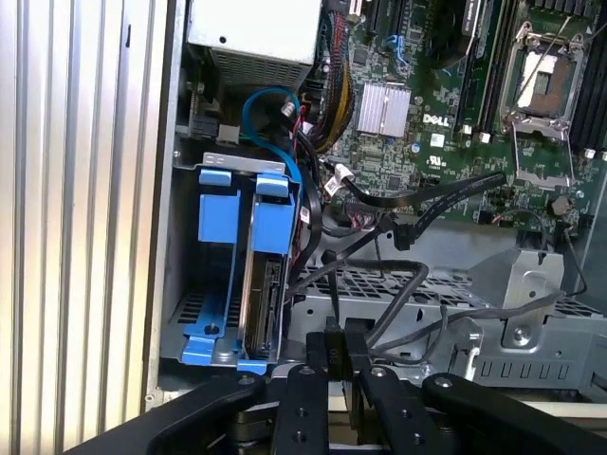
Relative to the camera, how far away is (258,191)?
0.190 m

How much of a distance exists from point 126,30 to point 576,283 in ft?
1.639

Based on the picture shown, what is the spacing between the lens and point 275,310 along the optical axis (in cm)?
21.4

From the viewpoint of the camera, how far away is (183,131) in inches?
7.93

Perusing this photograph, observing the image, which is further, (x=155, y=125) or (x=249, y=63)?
(x=155, y=125)

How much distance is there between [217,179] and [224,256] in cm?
16.4

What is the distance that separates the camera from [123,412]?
378mm

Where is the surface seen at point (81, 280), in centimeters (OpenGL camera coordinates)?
(-20.9, -4.5, -34.8)

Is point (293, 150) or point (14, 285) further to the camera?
point (14, 285)

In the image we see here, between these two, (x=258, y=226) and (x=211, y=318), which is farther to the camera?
(x=211, y=318)

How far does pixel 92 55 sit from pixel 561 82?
43.3 cm

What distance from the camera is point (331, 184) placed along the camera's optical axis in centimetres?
26.7

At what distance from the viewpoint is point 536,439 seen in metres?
0.081

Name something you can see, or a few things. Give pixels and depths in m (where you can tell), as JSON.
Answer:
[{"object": "disk", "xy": [266, 300], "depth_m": 0.211}, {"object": "grey cables", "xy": [397, 303]}, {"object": "blue cable", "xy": [247, 118]}]

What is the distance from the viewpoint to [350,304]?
28.8 centimetres

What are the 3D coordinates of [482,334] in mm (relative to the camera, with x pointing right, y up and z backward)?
(115, -66, -241)

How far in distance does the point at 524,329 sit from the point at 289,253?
0.232 meters

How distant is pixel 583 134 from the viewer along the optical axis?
372mm
